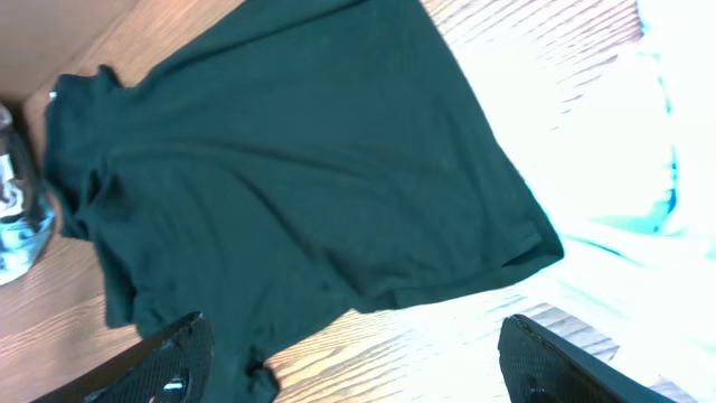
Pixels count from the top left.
**How far apart, point to point, are the point at (x=30, y=263) and the point at (x=611, y=275) in millimeters?**
~808 mm

**How distant is the point at (x=387, y=47) from the point at (x=364, y=292) in millimeters?**
~246 mm

**What's the range from the camera to the point at (x=30, y=263) in millimeters?**
~601 mm

**Does the camera see the point at (x=633, y=85) from a shorter distance than the point at (x=387, y=47)? Answer yes or no.**
yes

**Can you estimate how far the point at (x=503, y=364) is from the point at (x=633, y=85) in millimeters?**
~279 mm

**How far back from the lens is the point at (x=364, y=292) in millimeters?**
~363 mm

**More than 700 mm between the camera and the point at (x=581, y=179)? Answer yes or no.**
no

**what depth is the point at (x=611, y=275) at
[millimeters]**
~274 mm

